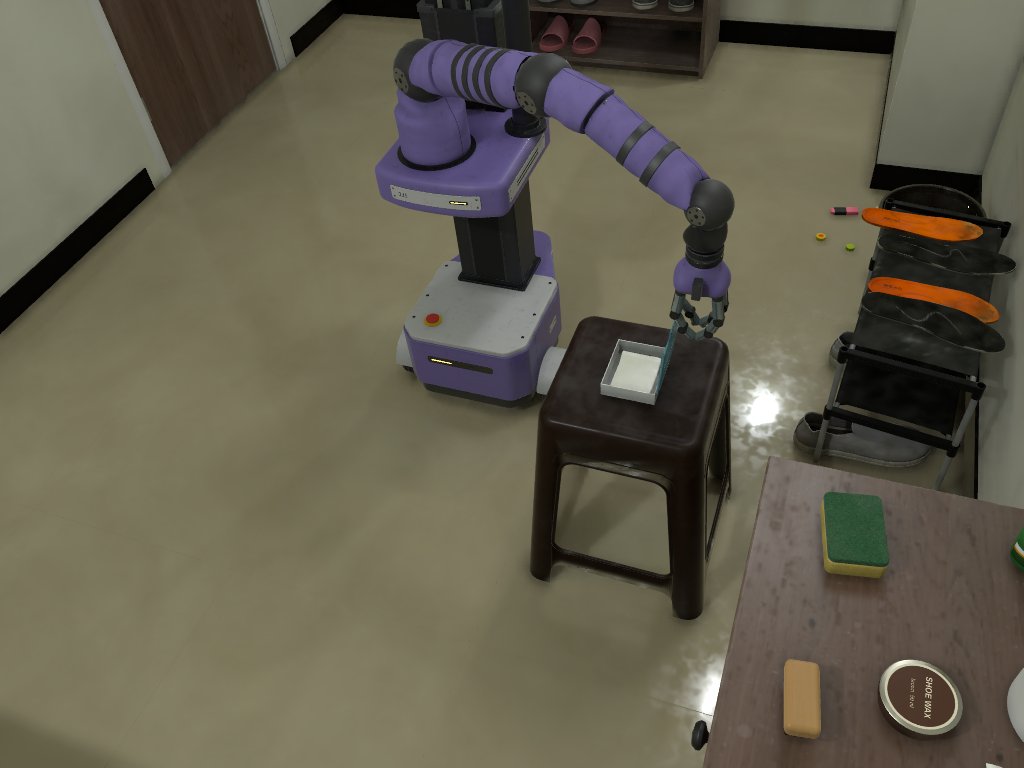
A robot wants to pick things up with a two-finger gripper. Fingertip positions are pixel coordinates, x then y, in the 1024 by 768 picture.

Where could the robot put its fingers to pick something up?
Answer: [[812, 535], [890, 542]]

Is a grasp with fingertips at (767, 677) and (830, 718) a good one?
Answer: Yes

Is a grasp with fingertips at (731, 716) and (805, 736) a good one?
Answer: No

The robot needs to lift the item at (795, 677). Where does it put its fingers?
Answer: [[770, 701], [826, 710]]

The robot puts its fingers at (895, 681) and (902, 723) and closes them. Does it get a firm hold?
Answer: No

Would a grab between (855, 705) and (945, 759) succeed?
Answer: No

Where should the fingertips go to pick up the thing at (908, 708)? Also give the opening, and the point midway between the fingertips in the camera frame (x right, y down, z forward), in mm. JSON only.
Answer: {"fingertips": [[873, 677], [960, 732]], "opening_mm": 90, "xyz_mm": [408, 323, 882]}

